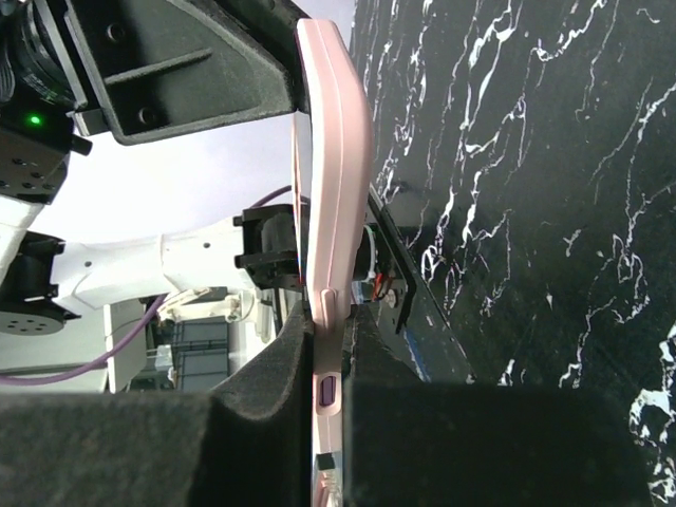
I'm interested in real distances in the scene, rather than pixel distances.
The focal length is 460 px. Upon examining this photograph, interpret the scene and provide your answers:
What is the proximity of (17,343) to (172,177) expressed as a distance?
9.824 ft

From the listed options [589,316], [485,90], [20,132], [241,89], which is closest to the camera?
[241,89]

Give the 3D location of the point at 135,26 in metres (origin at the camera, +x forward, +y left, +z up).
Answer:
(0.168, 0.073, 0.081)

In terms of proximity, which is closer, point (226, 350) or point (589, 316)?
point (589, 316)

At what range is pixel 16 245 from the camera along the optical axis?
1.218ft

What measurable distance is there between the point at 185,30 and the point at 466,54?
0.234 m

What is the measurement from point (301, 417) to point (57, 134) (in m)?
0.268

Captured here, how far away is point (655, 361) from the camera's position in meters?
0.179

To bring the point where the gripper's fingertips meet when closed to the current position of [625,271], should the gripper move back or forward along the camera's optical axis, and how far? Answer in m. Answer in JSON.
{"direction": "forward", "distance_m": 0.044}

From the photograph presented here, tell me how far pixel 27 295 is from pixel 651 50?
0.515 metres

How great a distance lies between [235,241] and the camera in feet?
1.506

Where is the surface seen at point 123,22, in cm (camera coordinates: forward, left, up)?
(17.0, 7.8, 8.4)

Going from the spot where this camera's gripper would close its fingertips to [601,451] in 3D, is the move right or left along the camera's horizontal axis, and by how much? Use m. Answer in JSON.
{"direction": "right", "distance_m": 0.019}

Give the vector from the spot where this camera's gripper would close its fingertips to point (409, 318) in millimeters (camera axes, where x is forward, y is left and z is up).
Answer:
(293, -71, -44)

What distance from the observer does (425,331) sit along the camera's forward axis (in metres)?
0.408

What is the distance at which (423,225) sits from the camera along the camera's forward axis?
40.4 centimetres

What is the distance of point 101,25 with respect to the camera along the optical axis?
6.55 inches

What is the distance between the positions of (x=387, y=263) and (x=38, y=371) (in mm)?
3189

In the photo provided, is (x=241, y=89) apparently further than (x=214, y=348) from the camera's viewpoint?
No

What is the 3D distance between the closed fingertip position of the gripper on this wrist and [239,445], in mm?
104

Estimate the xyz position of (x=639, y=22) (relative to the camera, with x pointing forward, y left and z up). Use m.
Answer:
(0.185, -0.126, 0.097)

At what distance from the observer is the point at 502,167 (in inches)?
11.18

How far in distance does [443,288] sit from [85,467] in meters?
0.353

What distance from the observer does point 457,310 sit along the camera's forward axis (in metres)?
0.342

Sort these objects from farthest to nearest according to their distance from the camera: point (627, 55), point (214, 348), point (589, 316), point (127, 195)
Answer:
point (214, 348) → point (127, 195) → point (589, 316) → point (627, 55)

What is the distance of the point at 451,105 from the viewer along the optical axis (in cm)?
34.7
